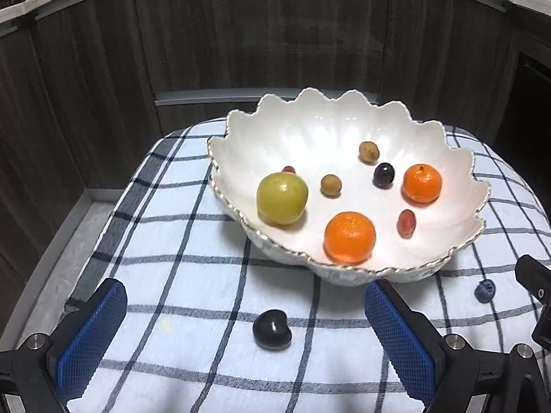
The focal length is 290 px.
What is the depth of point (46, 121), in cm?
73.7
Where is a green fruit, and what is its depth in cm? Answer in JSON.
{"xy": [281, 198], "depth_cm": 24.5}
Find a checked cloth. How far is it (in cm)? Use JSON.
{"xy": [201, 396], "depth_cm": 16.4}
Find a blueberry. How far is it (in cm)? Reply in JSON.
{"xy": [485, 291], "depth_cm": 18.5}
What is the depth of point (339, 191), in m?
0.29
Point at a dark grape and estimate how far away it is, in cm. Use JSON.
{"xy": [383, 175], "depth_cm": 29.4}
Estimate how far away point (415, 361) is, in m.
0.06
